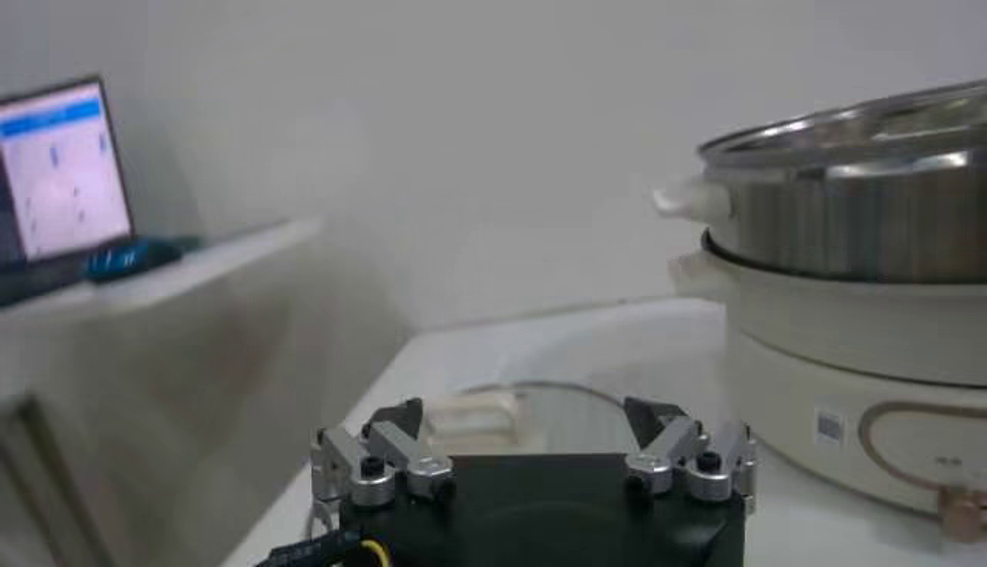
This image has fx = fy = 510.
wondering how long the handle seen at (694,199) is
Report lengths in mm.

58 millimeters.

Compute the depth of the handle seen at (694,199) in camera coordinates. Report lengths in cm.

34.8 centimeters.

